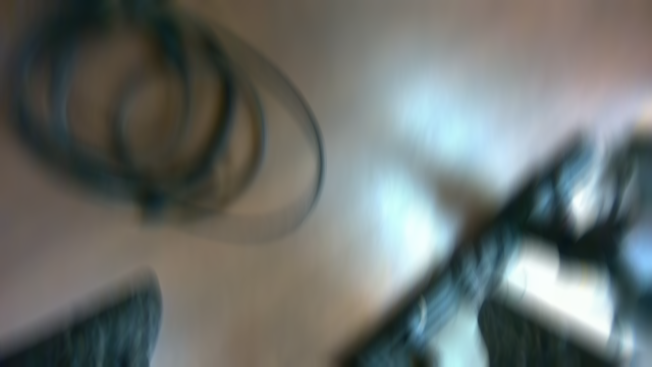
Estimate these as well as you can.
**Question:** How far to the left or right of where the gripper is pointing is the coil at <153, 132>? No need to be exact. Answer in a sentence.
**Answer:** Relative to the jaws, the side-to-side position of the coil at <153, 132> is 150mm left.

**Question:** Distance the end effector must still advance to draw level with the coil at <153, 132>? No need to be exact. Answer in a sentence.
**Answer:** Only counting the approach direction, the coil at <153, 132> is forward of the fingertip plane by 203mm.

